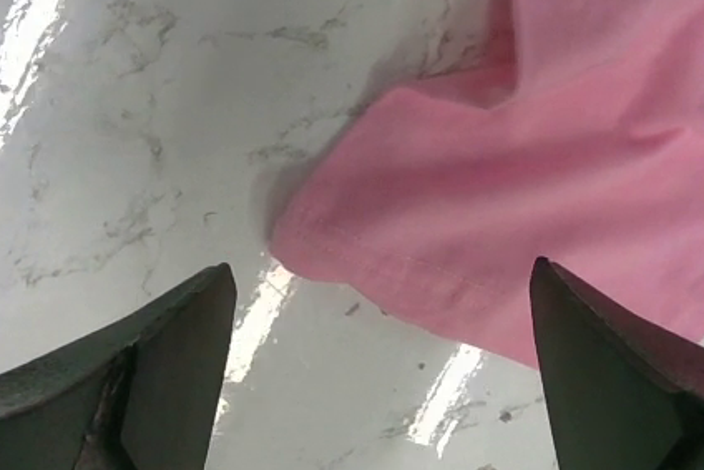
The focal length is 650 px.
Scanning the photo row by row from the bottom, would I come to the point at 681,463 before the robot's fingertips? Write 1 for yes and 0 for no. 1
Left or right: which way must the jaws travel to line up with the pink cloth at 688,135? Right
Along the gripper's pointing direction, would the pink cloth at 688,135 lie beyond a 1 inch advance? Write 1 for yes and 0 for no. 1
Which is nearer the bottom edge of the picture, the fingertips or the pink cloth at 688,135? The fingertips
